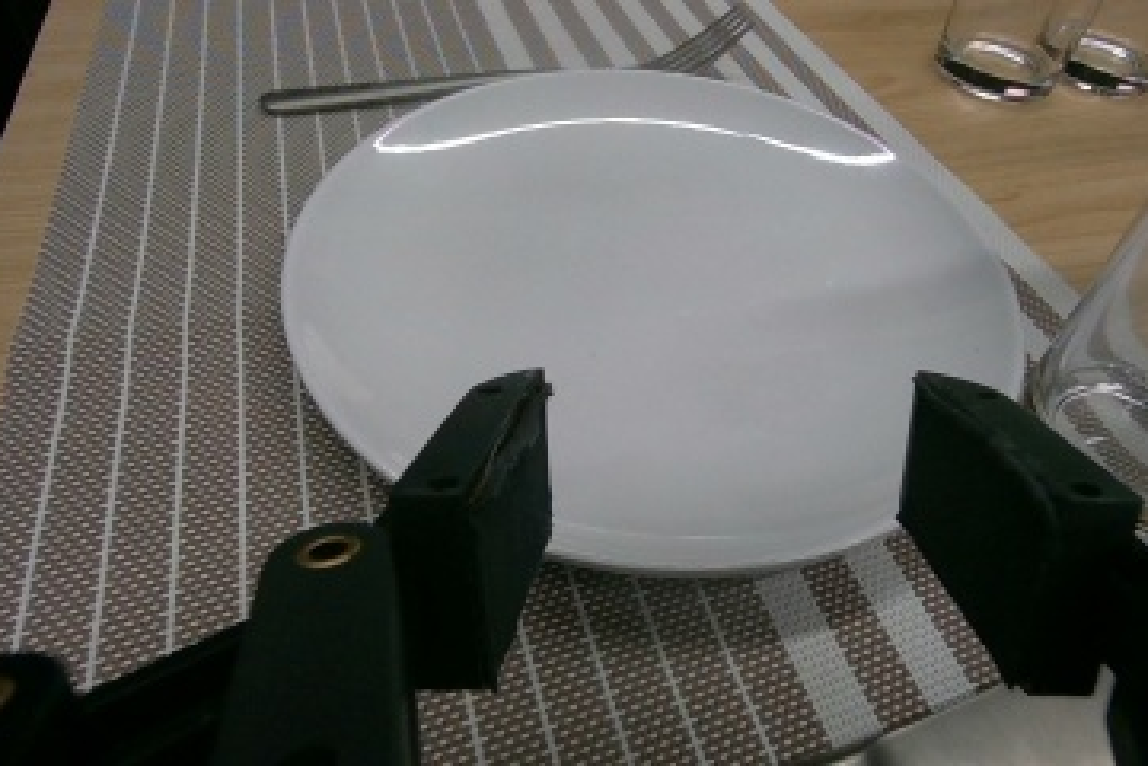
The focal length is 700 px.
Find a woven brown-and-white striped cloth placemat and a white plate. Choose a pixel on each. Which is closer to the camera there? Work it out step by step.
Woven brown-and-white striped cloth placemat: pixel (170, 458), depth ≈ 15.8 cm
White plate: pixel (639, 231), depth ≈ 22.1 cm
Compare the depths: 15.8 < 22.1
Closer to the camera: woven brown-and-white striped cloth placemat
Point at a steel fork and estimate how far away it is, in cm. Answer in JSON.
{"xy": [709, 43], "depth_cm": 31.9}
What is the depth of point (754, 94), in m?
0.259
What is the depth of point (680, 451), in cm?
16.7
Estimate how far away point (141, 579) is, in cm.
14.0
